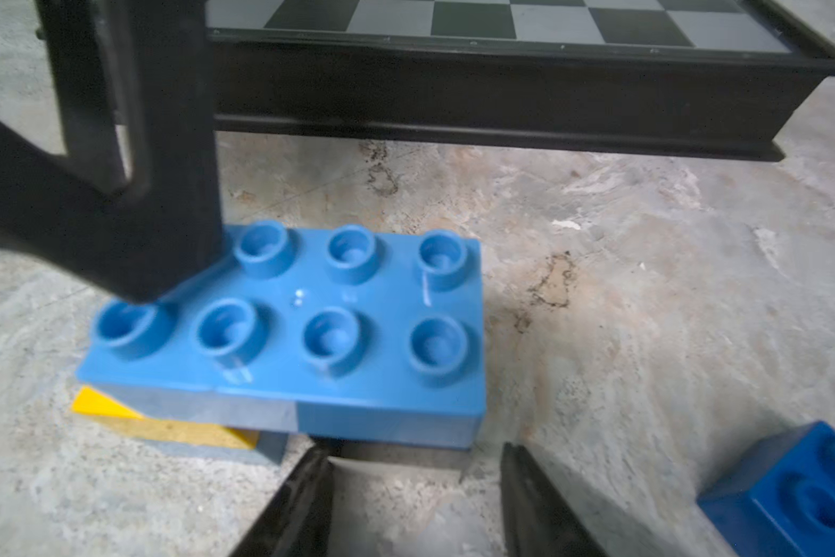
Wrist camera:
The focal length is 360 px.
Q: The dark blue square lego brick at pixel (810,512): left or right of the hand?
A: To center on the dark blue square lego brick at pixel (810,512), the arm must translate right.
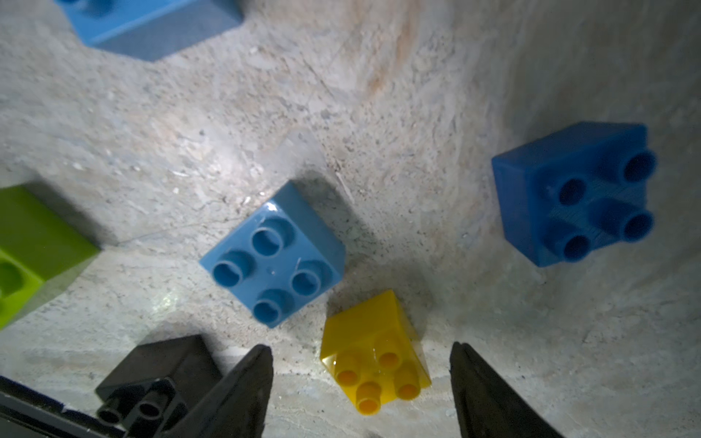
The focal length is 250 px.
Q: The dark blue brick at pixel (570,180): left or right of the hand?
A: To center on the dark blue brick at pixel (570,180), the arm must translate right.
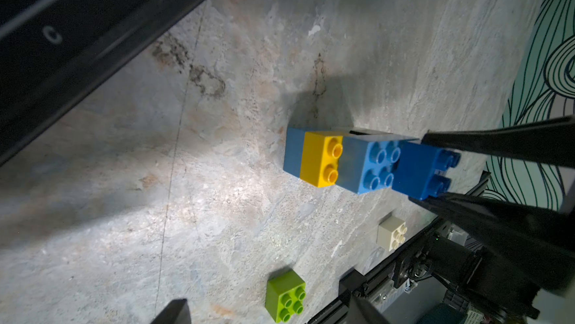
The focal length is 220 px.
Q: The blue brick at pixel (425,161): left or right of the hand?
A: To center on the blue brick at pixel (425,161), the arm must translate right.
